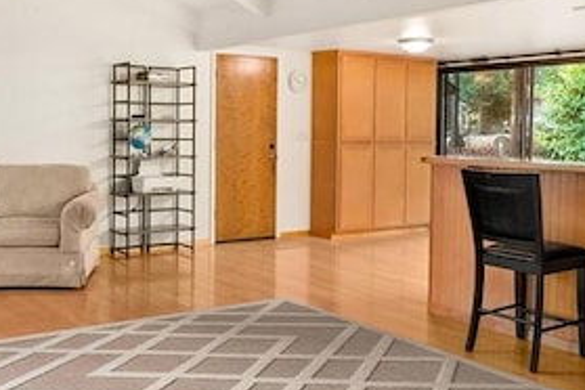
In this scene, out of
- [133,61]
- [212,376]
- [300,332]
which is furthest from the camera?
[133,61]

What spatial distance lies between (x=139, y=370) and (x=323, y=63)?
5171 mm

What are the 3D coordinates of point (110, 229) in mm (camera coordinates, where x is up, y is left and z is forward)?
(-335, 1797, 6922)

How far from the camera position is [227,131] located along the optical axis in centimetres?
763

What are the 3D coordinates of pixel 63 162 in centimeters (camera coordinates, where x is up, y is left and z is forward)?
(31, 216, 657)

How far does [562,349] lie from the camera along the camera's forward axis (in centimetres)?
435

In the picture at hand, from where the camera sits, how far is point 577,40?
23.6 feet

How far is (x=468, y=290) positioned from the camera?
4.90m

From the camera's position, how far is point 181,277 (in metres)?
5.94

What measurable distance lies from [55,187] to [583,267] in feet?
13.3

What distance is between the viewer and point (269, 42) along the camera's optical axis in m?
7.04

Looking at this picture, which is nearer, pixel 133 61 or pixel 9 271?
pixel 9 271

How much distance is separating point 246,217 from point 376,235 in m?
1.57

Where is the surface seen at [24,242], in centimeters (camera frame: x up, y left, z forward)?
(-36, 205, 532)

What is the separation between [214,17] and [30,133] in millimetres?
2130

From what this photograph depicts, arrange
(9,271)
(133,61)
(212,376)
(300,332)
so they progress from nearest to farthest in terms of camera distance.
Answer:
(212,376)
(300,332)
(9,271)
(133,61)

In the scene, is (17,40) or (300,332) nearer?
(300,332)

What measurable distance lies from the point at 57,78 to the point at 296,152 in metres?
2.89

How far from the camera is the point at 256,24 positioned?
650cm

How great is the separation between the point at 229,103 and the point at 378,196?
2.11 metres

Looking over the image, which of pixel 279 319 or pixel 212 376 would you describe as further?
pixel 279 319

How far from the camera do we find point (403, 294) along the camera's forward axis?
5560 millimetres

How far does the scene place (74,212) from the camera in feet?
17.7
